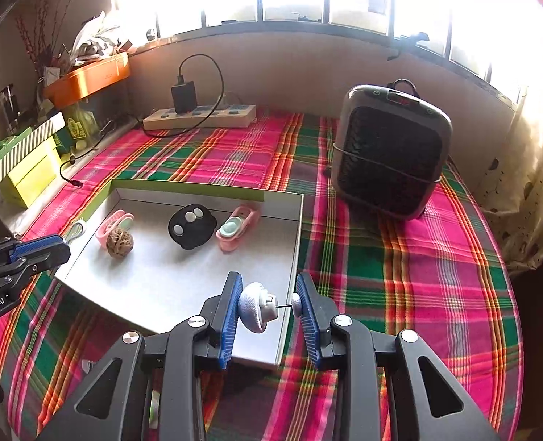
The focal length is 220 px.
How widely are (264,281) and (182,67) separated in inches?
21.40

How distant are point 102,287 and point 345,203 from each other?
27.9 cm

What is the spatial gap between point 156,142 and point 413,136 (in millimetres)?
423

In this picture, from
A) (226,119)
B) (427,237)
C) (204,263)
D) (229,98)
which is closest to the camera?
(204,263)

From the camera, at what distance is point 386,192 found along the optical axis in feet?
0.679

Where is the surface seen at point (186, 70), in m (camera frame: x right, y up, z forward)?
(-0.208, 0.375, 0.432)

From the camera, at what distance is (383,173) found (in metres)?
0.198

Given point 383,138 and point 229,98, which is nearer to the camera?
point 383,138

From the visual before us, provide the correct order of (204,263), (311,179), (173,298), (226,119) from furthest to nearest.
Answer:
(226,119)
(311,179)
(204,263)
(173,298)

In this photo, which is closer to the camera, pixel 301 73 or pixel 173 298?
pixel 173 298

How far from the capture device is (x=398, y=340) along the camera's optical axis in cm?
6.6

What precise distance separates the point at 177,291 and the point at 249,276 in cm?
6.5

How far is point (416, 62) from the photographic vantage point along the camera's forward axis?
308 millimetres

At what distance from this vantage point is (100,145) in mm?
414

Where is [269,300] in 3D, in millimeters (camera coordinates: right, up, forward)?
(-1, -39, 103)

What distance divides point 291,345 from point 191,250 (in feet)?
0.410

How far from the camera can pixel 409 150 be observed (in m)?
0.171

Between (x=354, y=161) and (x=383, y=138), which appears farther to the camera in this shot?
(x=354, y=161)

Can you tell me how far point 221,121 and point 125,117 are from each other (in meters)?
0.354

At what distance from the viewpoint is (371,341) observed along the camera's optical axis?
6.5 cm

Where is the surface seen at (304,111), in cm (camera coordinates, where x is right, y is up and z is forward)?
(7.7, 25.2, 46.7)

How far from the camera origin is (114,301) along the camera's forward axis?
0.520 ft

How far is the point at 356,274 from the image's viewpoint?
0.611 ft
